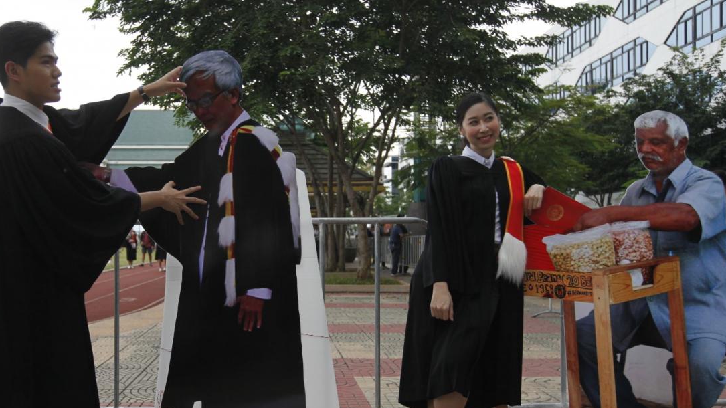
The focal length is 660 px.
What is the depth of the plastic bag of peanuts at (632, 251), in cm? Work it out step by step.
Edge pixels: (628, 222), (640, 286)
Physical span: about 27.8 cm
Span in the image = sqrt((640 - 628)^2 + (286 - 222)^2) = 65 px
Distance from the camera = focal length * physical span / span in the image = 660 * 27.8 / 65 = 282.3 cm
